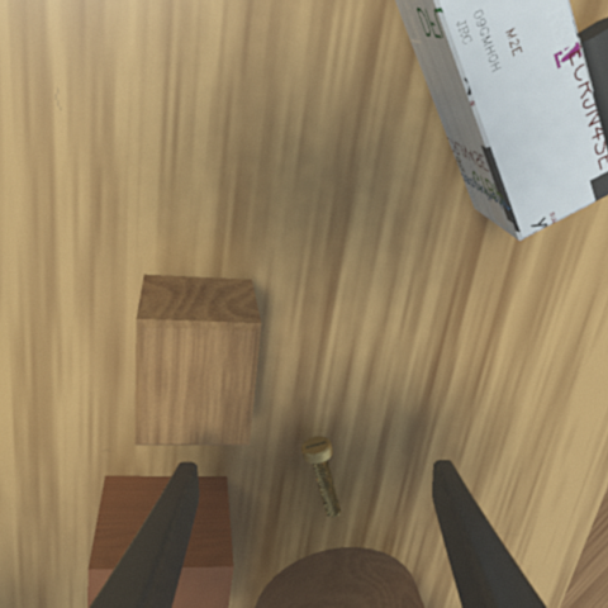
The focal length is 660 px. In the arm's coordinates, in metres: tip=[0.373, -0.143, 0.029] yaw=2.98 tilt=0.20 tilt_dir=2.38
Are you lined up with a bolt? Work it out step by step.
Bolt: pixel (318, 456)
Going straight down, the gripper lands at: (284, 362)
Gap right in the picture ≈ 0.009 m
Gap up in the picture ≈ -0.028 m
Picture right, in the arm's axes = (cos(yaw), sin(yaw)) = (cos(2.98), sin(2.98)) = (-0.987, 0.161)
Picture up, in the arm's axes = (-sin(yaw), cos(yaw)) = (-0.161, -0.987)
Move = gap right × picture right + gap up × picture up = 0.009 × (-0.987, 0.161) + (-0.028) × (-0.161, -0.987) = (-0.004, 0.029) m
Target = tip + move = (0.373, -0.143) + (-0.004, 0.029) = (0.369, -0.114) m
Distance to move = √((-0.004)² + 0.029²) = 0.029 m
Lined up (within 0.02 m)? 0.029 ≥ 0.02, so no
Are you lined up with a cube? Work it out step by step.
Cube: pixel (204, 547)
Going straight down, the gripper lands at: (284, 362)
Gap right in the picture ≈ -0.027 m
Gap up in the picture ≈ -0.039 m
Picture right, in the arm's axes = (cos(yaw), sin(yaw)) = (cos(2.98), sin(2.98)) = (-0.987, 0.161)
Picture up, in the arm's axes = (-sin(yaw), cos(yaw)) = (-0.161, -0.987)
Move = gap right × picture right + gap up × picture up = -0.027 × (-0.987, 0.161) + (-0.039) × (-0.161, -0.987) = (0.033, 0.034) m
Target = tip + move = (0.373, -0.143) + (0.033, 0.034) = (0.406, -0.109) m
Distance to move = √(0.033² + 0.034²) = 0.047 m
Lined up (within 0.02 m)? 0.047 ≥ 0.02, so no
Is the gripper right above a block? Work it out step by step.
Block: pixel (195, 360)
Going straight down, the gripper lands at: (284, 362)
Gap right in the picture ≈ -0.025 m
Gap up in the picture ≈ 0.020 m
Picture right, in the arm's axes = (cos(yaw), sin(yaw)) = (cos(2.98), sin(2.98)) = (-0.987, 0.161)
Picture up, in the arm's axes = (-sin(yaw), cos(yaw)) = (-0.161, -0.987)
Move = gap right × picture right + gap up × picture up = -0.025 × (-0.987, 0.161) + 0.020 × (-0.161, -0.987) = (0.021, -0.024) m
Target = tip + move = (0.373, -0.143) + (0.021, -0.024) = (0.394, -0.167) m
Distance to move = √(0.021² + (-0.024)²) = 0.032 m
Lined up (within 0.02 m)? 0.032 ≥ 0.02, so no
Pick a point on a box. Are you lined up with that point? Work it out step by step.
Box: pixel (514, 105)
Going straight down, the gripper lands at: (284, 362)
Gap right in the picture ≈ 0.049 m
Gap up in the picture ≈ 0.076 m
Picture right, in the arm's axes = (cos(yaw), sin(yaw)) = (cos(2.98), sin(2.98)) = (-0.987, 0.161)
Picture up, in the arm's axes = (-sin(yaw), cos(yaw)) = (-0.161, -0.987)
Move = gap right × picture right + gap up × picture up = 0.049 × (-0.987, 0.161) + 0.076 × (-0.161, -0.987) = (-0.061, -0.067) m
Target = tip + move = (0.373, -0.143) + (-0.061, -0.067) = (0.312, -0.210) m
Distance to move = √((-0.061)² + (-0.067)²) = 0.091 m
Lined up (within 0.02 m)? 0.091 ≥ 0.02, so no
